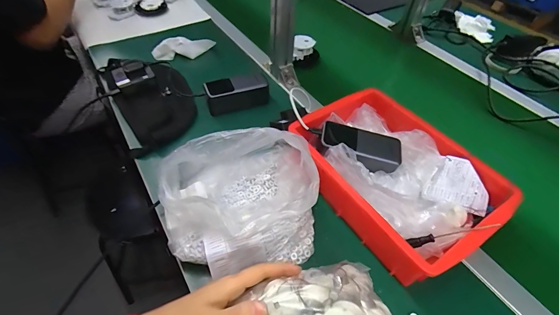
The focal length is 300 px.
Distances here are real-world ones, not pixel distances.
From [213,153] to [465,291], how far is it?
38.5cm

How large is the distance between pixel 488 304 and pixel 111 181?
4.678 ft

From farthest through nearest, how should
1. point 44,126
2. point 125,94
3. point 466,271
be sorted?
point 44,126, point 125,94, point 466,271

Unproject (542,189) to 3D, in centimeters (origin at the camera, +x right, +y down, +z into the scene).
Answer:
(69.5, 8.5, 79.6)

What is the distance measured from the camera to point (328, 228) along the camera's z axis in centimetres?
46.3

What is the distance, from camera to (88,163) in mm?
1319

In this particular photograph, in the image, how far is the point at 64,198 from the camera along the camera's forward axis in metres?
1.339

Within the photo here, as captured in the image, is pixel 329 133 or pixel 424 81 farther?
pixel 424 81

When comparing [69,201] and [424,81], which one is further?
[69,201]

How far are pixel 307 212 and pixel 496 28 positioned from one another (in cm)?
88.4

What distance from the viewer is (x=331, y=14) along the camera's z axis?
802mm

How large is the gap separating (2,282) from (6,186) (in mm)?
409

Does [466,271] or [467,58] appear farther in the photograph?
[467,58]

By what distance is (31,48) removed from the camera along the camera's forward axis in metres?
0.825

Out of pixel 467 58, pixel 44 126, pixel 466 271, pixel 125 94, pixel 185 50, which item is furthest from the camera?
pixel 44 126

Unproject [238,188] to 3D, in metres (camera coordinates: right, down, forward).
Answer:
(-0.063, 0.048, 0.467)

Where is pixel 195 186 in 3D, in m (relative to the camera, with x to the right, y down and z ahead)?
(-0.122, 0.043, 0.437)

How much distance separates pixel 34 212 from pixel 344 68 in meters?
1.448

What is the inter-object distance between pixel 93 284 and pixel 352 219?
118.1 centimetres

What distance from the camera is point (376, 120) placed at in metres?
0.541

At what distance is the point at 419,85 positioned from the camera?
2.912 ft

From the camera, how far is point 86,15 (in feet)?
2.820

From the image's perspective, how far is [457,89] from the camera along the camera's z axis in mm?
849
